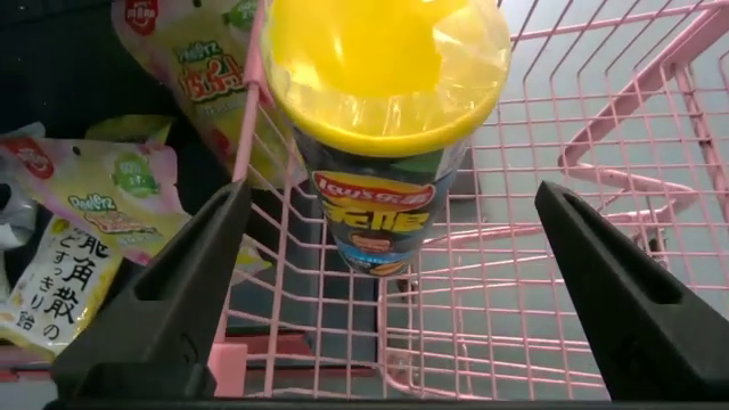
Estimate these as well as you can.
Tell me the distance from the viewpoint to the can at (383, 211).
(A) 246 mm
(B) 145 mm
(B) 145 mm
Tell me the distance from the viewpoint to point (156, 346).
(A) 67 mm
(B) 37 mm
(A) 67 mm
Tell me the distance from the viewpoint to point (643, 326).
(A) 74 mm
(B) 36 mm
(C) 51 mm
(A) 74 mm
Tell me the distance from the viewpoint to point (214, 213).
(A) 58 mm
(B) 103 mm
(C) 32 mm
(B) 103 mm
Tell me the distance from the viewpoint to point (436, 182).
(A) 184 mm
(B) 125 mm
(B) 125 mm
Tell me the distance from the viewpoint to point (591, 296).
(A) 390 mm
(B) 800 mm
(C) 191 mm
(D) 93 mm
(D) 93 mm
